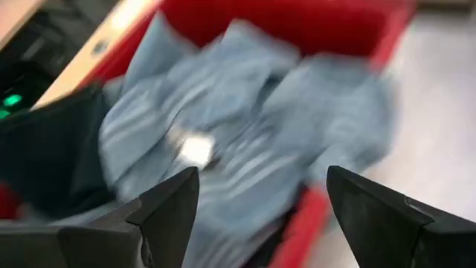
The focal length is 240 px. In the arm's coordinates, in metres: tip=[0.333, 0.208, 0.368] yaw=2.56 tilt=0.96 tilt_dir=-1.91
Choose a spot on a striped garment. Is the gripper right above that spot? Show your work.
Striped garment: at (245, 149)
Spot straight below the gripper: (302, 234)
Gap right in the image ≈ -0.051 m
Gap up in the image ≈ 0.097 m
Image right, in the arm's axes = (cos(yaw), sin(yaw)) = (cos(2.56), sin(2.56)) = (-0.836, 0.549)
Image up, in the arm's axes = (-sin(yaw), cos(yaw)) = (-0.549, -0.836)
Move = gap right × image right + gap up × image up = -0.051 × (-0.836, 0.549) + 0.097 × (-0.549, -0.836) = (-0.011, -0.109) m
Target = tip + move = (0.333, 0.208) + (-0.011, -0.109) = (0.322, 0.099) m
Length of the move = √((-0.011)² + (-0.109)²) = 0.110 m
Lined up (within 0.02 m)? 0.110 ≥ 0.02, so no
